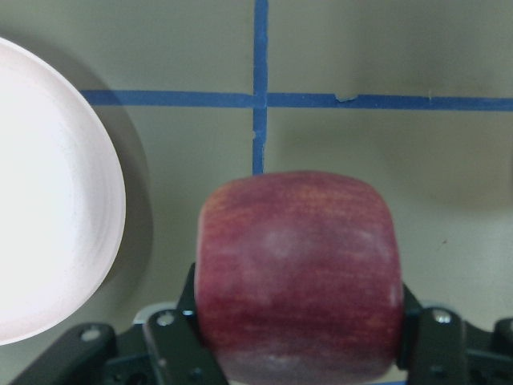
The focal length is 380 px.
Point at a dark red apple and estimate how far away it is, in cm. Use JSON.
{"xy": [300, 286], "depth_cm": 12.1}
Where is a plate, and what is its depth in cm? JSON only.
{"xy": [62, 208], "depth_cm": 25.2}
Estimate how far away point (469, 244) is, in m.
0.30
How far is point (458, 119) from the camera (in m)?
0.28
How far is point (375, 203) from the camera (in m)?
0.14
